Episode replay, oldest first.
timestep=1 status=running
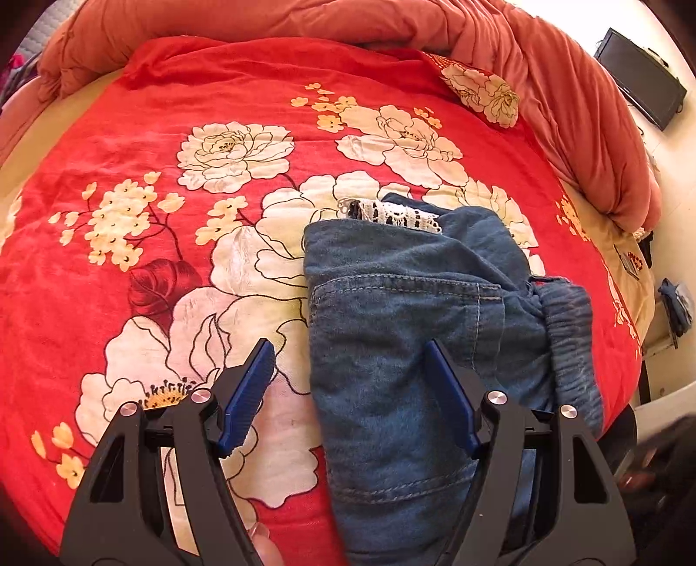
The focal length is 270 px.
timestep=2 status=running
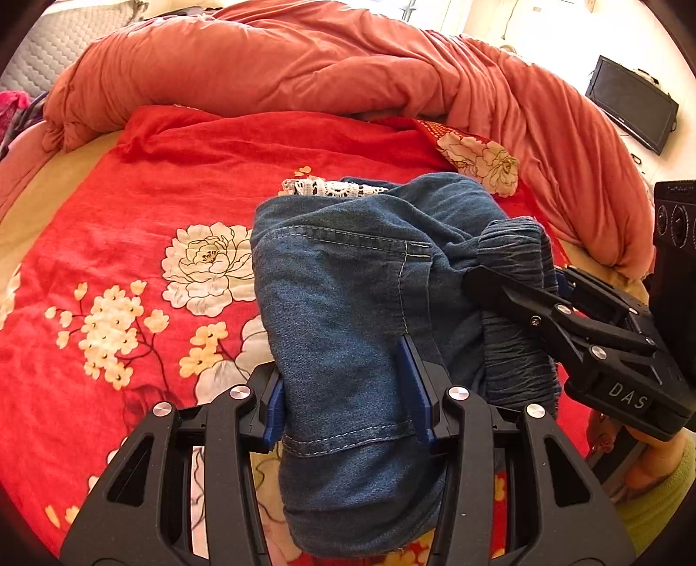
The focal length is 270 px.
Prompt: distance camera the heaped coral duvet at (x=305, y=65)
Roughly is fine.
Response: 35 cm.

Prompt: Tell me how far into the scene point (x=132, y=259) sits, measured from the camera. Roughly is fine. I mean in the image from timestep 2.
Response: 19 cm.

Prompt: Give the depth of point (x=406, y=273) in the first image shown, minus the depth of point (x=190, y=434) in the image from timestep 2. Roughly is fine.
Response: 6 cm.

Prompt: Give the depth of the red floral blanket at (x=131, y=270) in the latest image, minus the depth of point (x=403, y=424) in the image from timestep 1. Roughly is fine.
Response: 9 cm.

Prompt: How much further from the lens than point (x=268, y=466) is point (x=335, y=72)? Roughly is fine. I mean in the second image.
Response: 23 cm.

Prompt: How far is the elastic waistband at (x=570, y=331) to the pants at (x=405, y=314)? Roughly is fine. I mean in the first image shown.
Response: 12 cm.

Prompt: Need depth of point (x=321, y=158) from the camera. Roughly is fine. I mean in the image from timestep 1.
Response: 22 cm.

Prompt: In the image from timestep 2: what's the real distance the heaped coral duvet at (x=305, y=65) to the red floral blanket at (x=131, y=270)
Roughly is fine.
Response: 41 cm.

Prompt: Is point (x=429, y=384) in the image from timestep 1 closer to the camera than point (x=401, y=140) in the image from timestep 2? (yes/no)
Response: Yes.

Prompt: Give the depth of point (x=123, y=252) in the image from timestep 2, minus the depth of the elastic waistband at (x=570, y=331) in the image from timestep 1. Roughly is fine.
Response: 7 cm.

